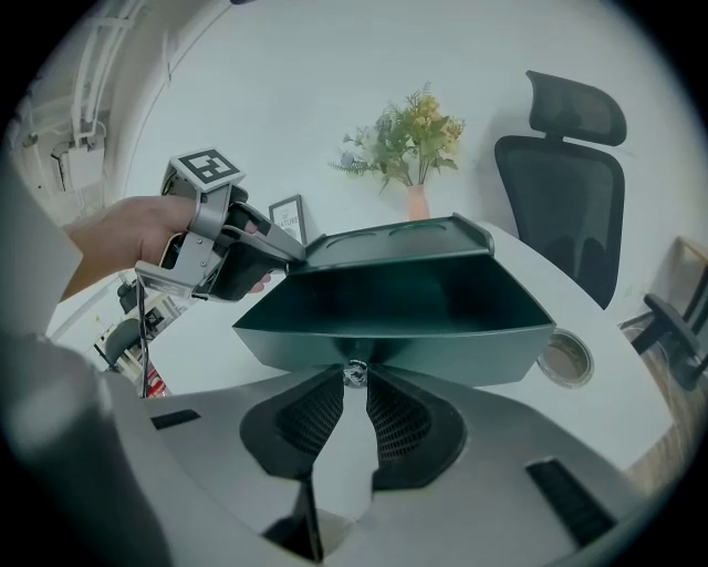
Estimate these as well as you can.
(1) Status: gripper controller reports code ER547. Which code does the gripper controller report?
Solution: The gripper controller reports code ER547.
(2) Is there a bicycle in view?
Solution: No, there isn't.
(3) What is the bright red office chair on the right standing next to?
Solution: The office chair is black or dark grey rather than red, and it stands next to the white table.
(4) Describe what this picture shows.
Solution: A wrist or gripper camera looks over a white table with an open dark green box, a vase of flowers and an office chair behind it, while a hand holds another gripper device at the left.
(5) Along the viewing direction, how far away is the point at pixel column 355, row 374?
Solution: 4.1 inches
